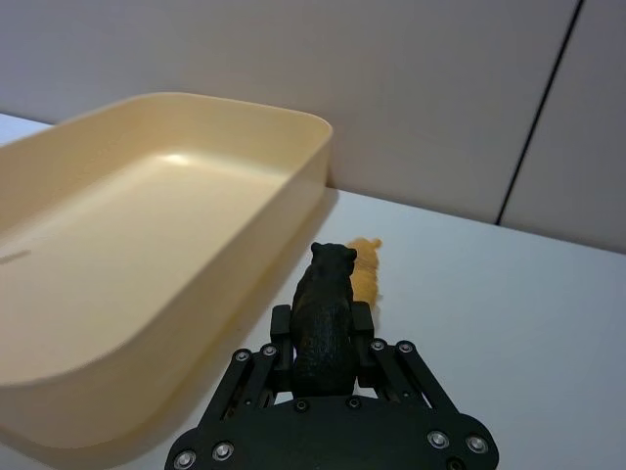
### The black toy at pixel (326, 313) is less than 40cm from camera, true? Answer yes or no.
yes

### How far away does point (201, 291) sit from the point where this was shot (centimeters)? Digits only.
22

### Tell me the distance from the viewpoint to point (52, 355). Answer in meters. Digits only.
0.27

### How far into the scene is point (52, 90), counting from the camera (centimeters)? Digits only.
54

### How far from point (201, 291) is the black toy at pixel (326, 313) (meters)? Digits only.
0.10

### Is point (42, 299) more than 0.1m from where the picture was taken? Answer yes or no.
yes

